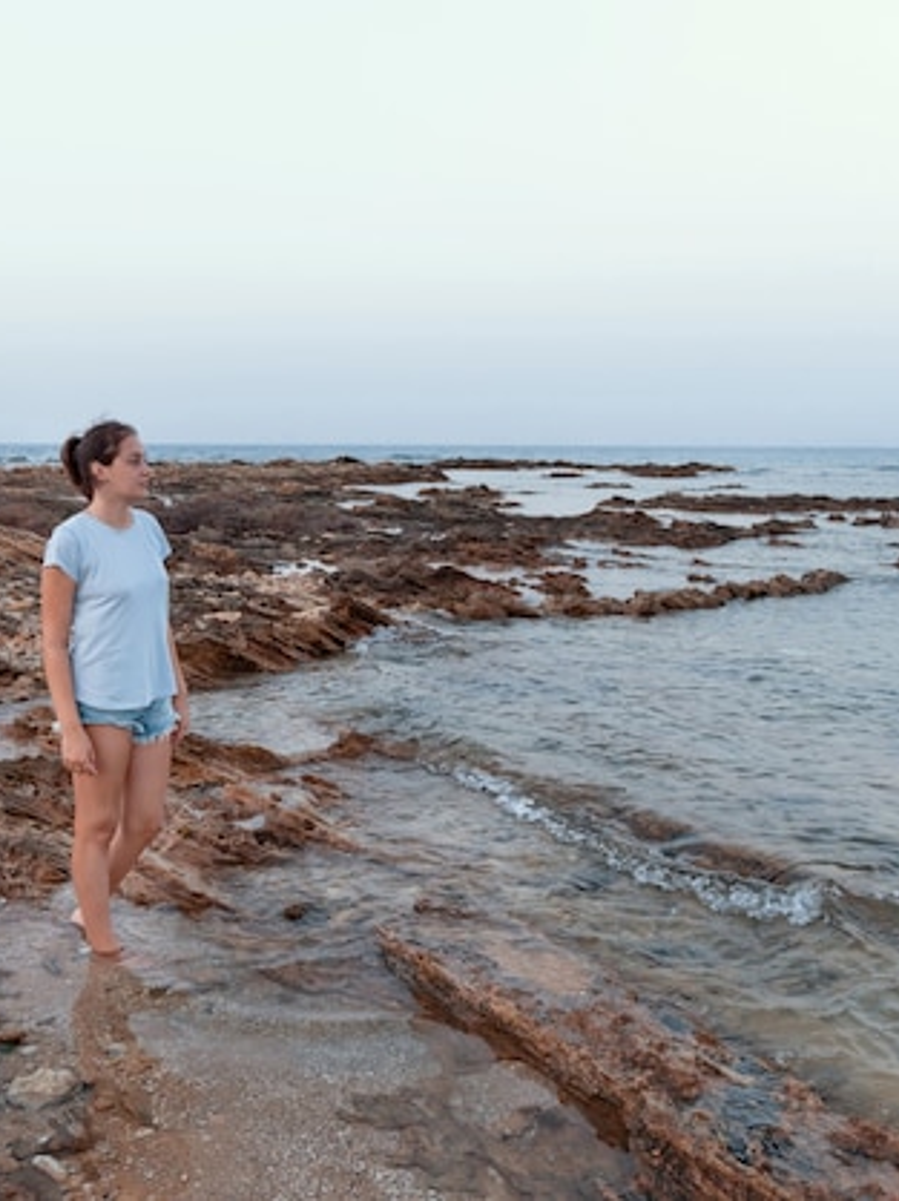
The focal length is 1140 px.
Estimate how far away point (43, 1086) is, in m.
3.938
